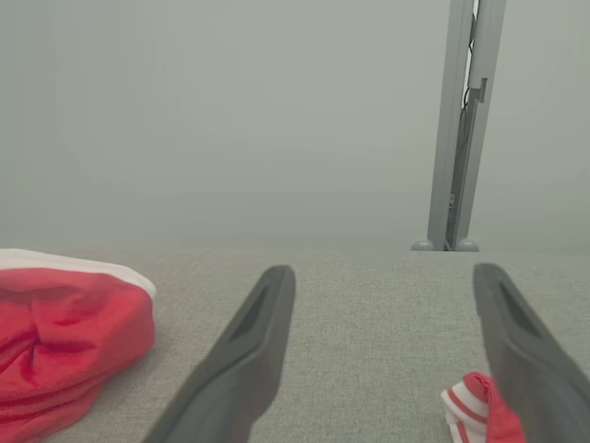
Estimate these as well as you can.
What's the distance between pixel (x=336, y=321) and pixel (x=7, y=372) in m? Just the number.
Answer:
0.190
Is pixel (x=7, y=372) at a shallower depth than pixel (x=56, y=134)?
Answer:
Yes.
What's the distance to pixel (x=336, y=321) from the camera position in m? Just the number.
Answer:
0.336
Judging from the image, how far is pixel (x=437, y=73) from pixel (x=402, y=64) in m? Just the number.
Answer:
0.051
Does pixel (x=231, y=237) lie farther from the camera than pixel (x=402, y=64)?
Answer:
Yes.
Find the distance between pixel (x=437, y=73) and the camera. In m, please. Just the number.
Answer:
0.617
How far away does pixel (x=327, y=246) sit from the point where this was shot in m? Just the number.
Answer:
0.767
